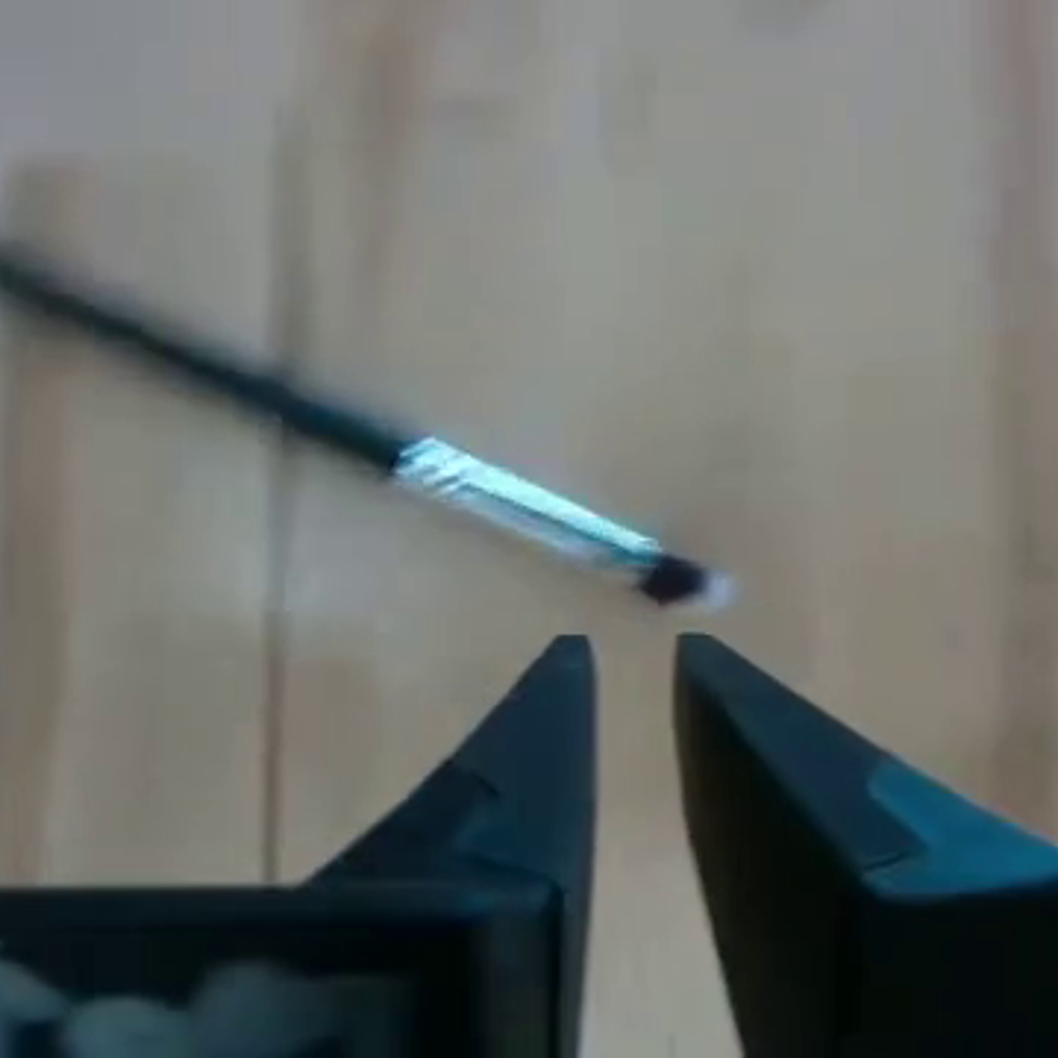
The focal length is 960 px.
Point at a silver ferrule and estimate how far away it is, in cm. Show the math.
Pixel: (436, 471)
Edge pixels: (402, 455), (650, 564)
Size in the image = √((650 − 402)² + (564 − 455)²) = 271 px
Real size ≈ 4.5 cm
Distance from the camera = focal length × real size / size in the image = 960 × 4.5 / 271 = 15.9 cm
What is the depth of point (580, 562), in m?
0.16
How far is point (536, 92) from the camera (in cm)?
16.5
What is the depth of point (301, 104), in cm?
16.2
